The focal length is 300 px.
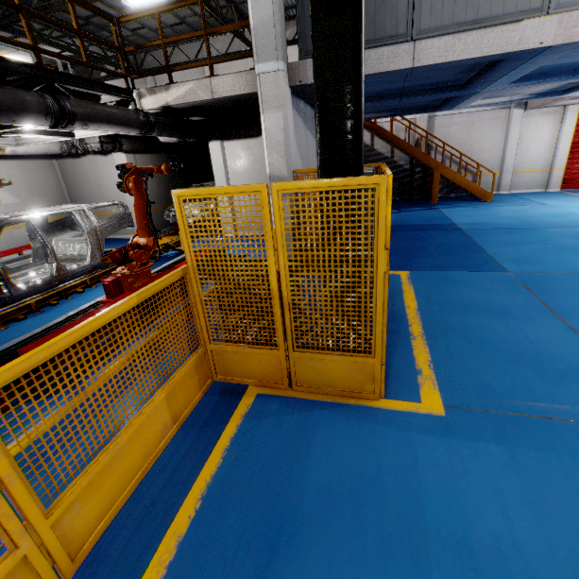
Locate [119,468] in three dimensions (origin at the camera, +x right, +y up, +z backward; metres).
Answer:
(-1.33, -1.41, -2.42)

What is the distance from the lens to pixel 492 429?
2753mm

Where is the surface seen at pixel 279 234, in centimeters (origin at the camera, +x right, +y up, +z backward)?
(-9, 50, -276)

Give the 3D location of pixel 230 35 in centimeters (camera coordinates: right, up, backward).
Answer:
(-311, 1362, -1606)

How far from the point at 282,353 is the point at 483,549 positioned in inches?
83.5

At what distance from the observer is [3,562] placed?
5.53ft

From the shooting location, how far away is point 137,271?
5.83m

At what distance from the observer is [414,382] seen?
341 cm

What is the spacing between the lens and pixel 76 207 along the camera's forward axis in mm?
7075

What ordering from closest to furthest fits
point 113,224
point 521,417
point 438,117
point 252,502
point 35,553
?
point 35,553 < point 252,502 < point 521,417 < point 113,224 < point 438,117

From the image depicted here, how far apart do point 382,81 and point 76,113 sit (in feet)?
20.7

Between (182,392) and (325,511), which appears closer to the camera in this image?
(325,511)

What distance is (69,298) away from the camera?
6792mm

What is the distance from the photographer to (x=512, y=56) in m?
5.15

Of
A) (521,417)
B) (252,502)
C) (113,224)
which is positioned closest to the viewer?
(252,502)

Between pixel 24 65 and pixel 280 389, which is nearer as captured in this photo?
pixel 280 389

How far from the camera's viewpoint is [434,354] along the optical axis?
3825 mm

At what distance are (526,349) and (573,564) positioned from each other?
2448 mm

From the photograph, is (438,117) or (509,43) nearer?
(509,43)

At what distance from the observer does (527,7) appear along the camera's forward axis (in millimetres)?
4667

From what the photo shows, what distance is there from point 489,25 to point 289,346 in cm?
617

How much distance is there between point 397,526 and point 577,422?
2023 mm

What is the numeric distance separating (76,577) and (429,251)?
8068 mm
